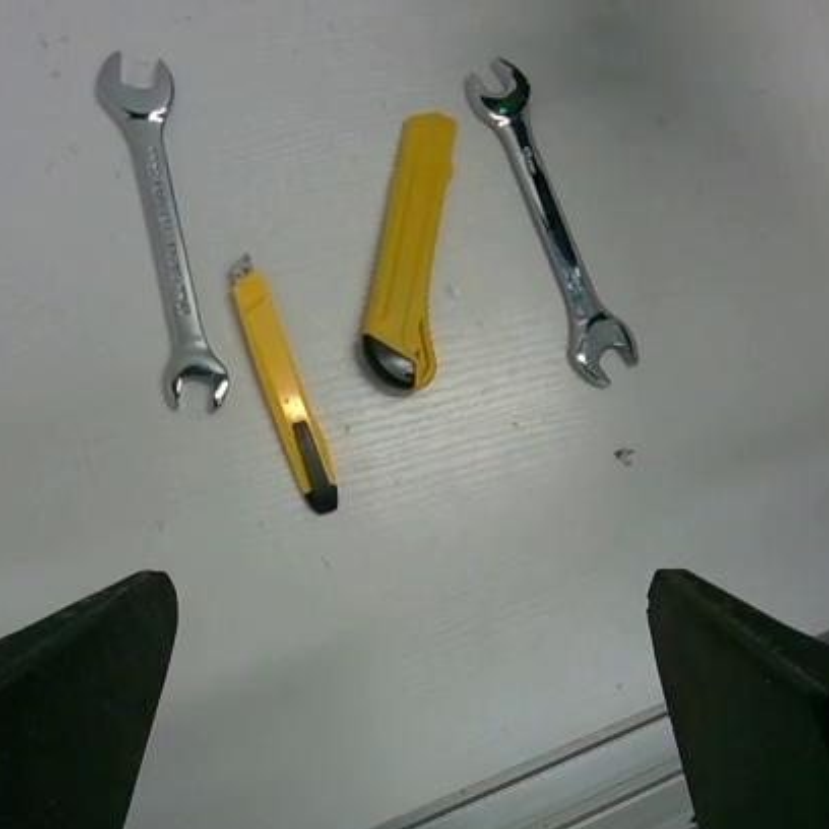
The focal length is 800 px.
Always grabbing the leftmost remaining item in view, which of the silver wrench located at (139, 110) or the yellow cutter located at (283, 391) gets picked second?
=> the yellow cutter
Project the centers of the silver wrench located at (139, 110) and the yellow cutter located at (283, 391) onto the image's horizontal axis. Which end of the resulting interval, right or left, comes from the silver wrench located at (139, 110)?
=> left
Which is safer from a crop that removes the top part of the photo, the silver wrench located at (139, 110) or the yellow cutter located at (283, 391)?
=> the yellow cutter
